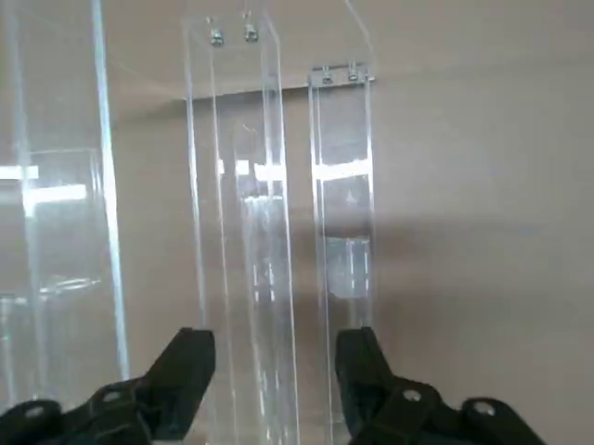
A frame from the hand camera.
How much distance separates the camera from the spot at (282, 137)? Give it in centimeters. Roughly is fine.
=> 29 cm.
How far is the spot at (63, 214) from where the picture was taken? Give it in centimeters. Roughly is fine.
=> 33 cm.
What's the depth to the spot at (19, 83)? Give it in centimeters. Roughly is fine.
=> 33 cm.
distance camera the spot at (280, 167)
Give it in centimeters. Roughly is fine.
=> 29 cm.
Guess how far the spot at (434, 66) is from the lens. Give it in centimeters. Roughly is fine.
=> 27 cm.
From the camera's point of view, is the spot at (412, 48) more than 58 cm away?
=> Nope.
Distance from the spot at (63, 214) to the spot at (282, 137)? Give it in centimeters. Roughly is fine.
=> 22 cm.
